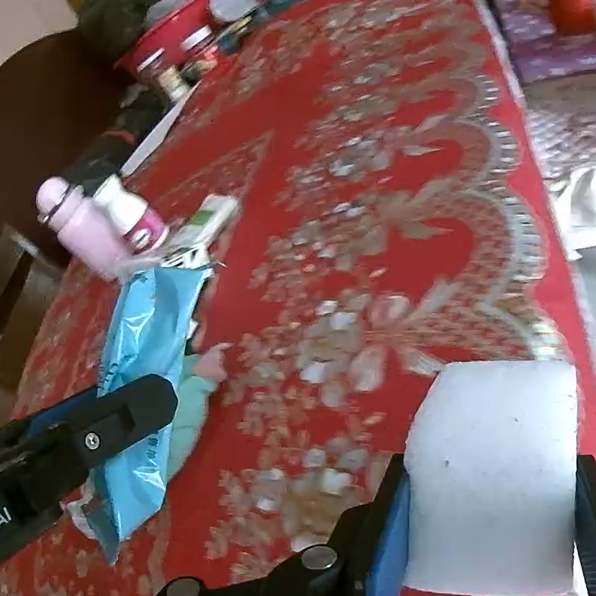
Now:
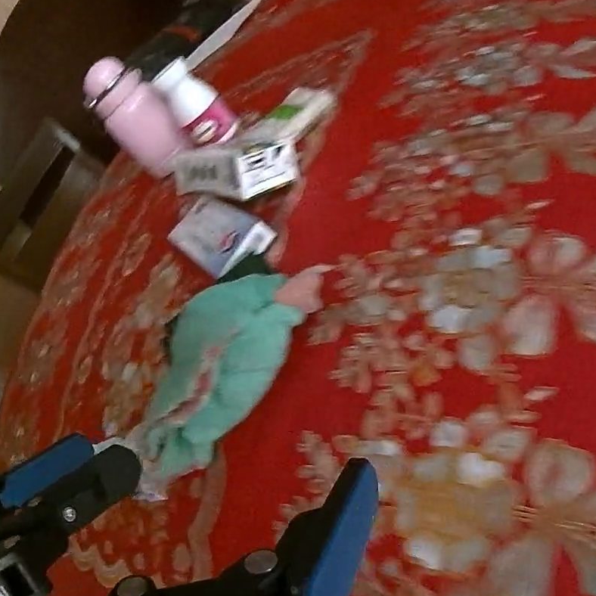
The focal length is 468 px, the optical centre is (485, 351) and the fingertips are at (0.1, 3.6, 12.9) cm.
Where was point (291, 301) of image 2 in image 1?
[206, 373]
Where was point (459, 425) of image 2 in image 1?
[321, 450]
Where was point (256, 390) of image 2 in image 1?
[187, 444]
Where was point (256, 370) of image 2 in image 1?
[183, 427]
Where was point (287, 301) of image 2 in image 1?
[202, 373]
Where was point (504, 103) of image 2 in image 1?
[362, 189]
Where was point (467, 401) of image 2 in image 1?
[326, 431]
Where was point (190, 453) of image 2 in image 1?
[145, 501]
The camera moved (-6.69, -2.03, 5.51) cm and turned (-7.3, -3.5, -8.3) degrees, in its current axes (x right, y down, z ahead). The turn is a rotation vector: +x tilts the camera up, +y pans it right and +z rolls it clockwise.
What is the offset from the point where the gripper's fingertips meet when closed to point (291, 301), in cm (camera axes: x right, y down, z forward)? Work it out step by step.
Match in image 1: (206, 373)
Lens distortion: too large to triangulate
Estimated depth ≈ 21.8 cm
Right of the camera ≈ -9.6 cm
Down from the camera ≈ -2.5 cm
Offset = (right, down, depth) - fingertips = (-9.6, -2.5, 21.8) - (0.1, 3.6, 12.9) = (-9.7, -6.1, 8.9) cm
Between the fingers? no
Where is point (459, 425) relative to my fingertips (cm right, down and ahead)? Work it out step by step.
Match in image 1: (321, 450)
Lens distortion: too large to triangulate
Estimated depth ≈ 19.1 cm
Right of the camera = (x - centre x) * depth / focal length = (459 - 485) * 19.1 / 468 = -1.1 cm
Down from the camera = (y - centre y) * depth / focal length = (425 - 351) * 19.1 / 468 = 3.0 cm
Offset = (right, down, depth) - fingertips = (-1.1, 3.0, 19.1) - (0.1, 3.6, 12.9) = (-1.2, -0.6, 6.2) cm
Between the fingers? no
